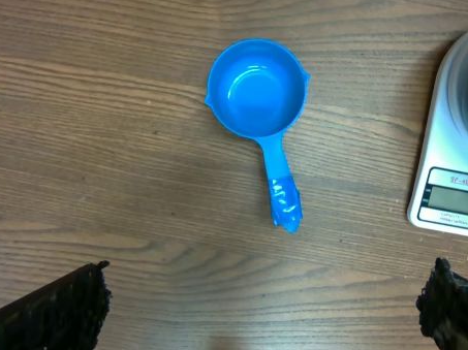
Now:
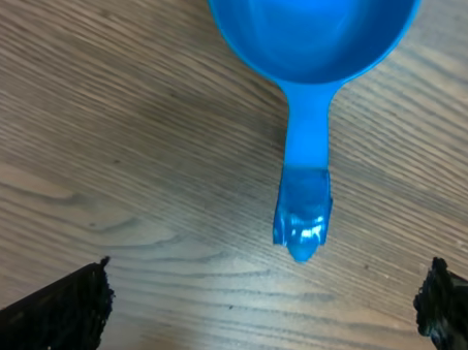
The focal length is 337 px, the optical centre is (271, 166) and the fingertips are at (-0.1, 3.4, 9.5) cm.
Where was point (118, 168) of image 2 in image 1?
[174, 217]
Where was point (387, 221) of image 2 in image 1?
[343, 207]
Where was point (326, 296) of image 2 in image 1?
[323, 269]
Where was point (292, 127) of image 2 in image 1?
[267, 158]
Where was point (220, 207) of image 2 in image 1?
[240, 225]
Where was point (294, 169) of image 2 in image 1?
[272, 180]
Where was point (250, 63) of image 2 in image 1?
[237, 133]
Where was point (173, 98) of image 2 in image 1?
[199, 167]
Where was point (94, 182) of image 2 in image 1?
[161, 230]
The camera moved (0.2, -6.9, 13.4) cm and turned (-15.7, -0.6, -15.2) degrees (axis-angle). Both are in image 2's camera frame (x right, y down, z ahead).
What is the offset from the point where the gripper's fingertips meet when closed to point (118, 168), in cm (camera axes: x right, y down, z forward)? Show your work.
Match in image 1: (174, 217)
Lens distortion: small
Without the rotation = (174, 217) rotated by (15.7, 0.6, 15.2) degrees = (179, 98)
Disparity in y = 98 - 168 = -70 px
Pixels from centre = 98 - 166 = -68 px
Depth = (focal length * move down - pixels from centre * move ahead) / disparity = (337 * (-6.9) - (-68) * 13.4) / (-70) = (-2325.3 - (-911.2)) / (-70) = -1414.1 / (-70) = 20.2 cm
Right of the camera = (x - centre x) * depth / focal length = (118 - 271) * 20.2 / 337 = -9.2 cm
Down from the camera = (y - centre y) * depth / focal length = (168 - 166) * 20.2 / 337 = 0.1 cm
Offset = (right, down, depth) - fingertips = (-9.2, 0.1, 20.2) - (-0.1, 3.4, 9.5) = (-9.1, -3.3, 10.7) cm
Between the fingers? no
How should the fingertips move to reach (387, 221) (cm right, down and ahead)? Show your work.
Match in image 1: (343, 207)
Lens distortion: small
Without the rotation = (343, 207) rotated by (15.7, 0.6, 15.2) degrees = (345, 133)
Disparity in y = 133 - 221 = -88 px
Pixels from centre = 133 - 166 = -33 px
Depth = (focal length * move down - pixels from centre * move ahead) / disparity = (337 * (-6.9) - (-33) * 13.4) / (-88) = (-2325.3 - (-442.2)) / (-88) = -1883.1 / (-88) = 21.4 cm
Right of the camera = (x - centre x) * depth / focal length = (387 - 271) * 21.4 / 337 = 7.4 cm
Down from the camera = (y - centre y) * depth / focal length = (221 - 166) * 21.4 / 337 = 3.5 cm
Offset = (right, down, depth) - fingertips = (7.4, 3.5, 21.4) - (-0.1, 3.4, 9.5) = (7.5, 0.1, 11.9) cm
Between the fingers? no
